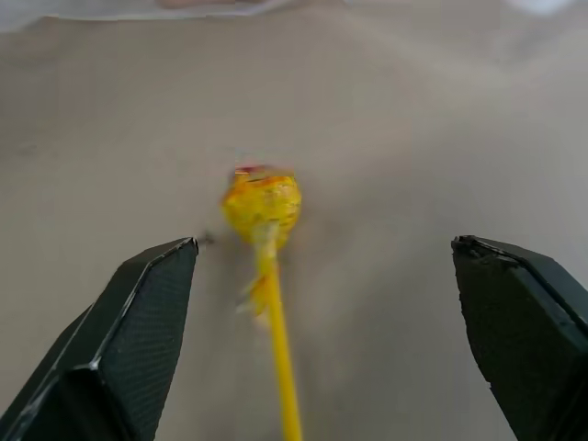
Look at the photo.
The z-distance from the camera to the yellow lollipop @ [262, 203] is 0.11 meters.
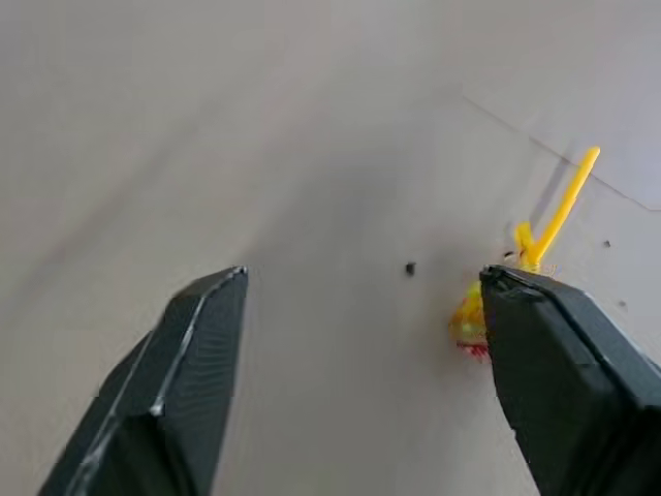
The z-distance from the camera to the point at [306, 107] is 0.16 meters.
